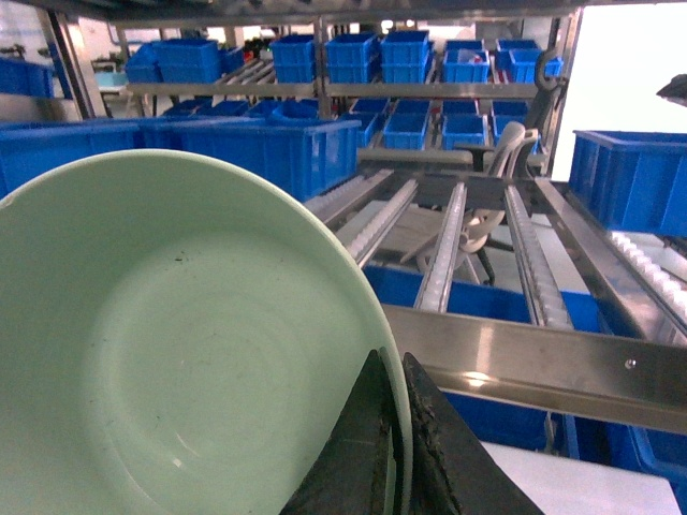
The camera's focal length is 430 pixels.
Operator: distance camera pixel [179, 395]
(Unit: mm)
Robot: Estimated at 130 millimetres.
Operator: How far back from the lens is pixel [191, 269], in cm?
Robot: Its depth is about 12.8 centimetres.
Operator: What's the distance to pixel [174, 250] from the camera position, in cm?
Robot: Around 12.4 centimetres.
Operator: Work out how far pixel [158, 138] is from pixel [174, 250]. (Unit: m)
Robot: They're about 1.098 metres apart.
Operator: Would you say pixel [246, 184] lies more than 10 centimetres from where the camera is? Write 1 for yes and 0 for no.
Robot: 0
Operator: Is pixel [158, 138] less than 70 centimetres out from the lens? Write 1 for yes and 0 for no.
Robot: 0
